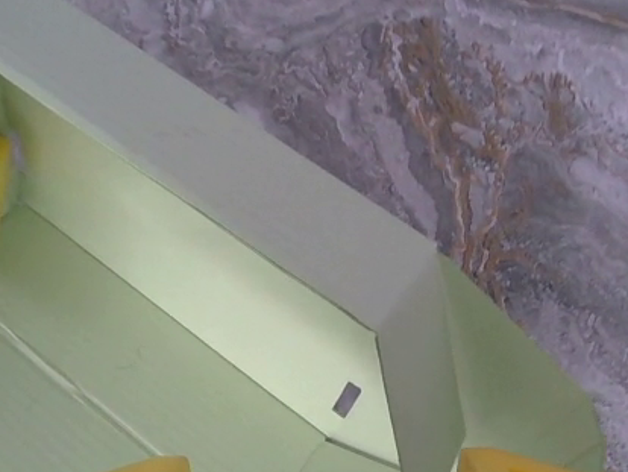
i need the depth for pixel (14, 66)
12.4 cm

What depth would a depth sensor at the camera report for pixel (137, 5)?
30.2 cm

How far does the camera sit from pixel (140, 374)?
20.3 cm

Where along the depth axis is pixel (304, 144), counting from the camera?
27.4 cm

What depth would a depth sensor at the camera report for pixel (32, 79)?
12.6 cm

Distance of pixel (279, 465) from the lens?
19.6 cm

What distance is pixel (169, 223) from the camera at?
18.7 cm

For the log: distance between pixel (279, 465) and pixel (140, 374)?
5.7 cm

